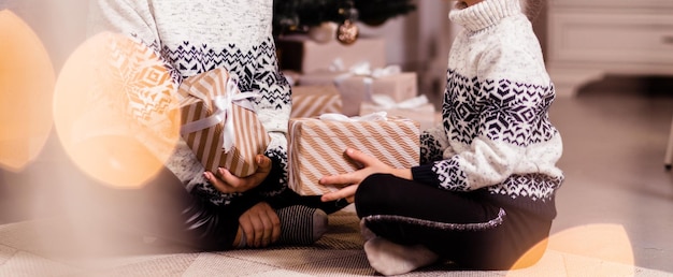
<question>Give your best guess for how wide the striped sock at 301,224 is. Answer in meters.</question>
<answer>0.07 m</answer>
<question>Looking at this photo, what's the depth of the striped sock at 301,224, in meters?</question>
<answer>2.27 m</answer>
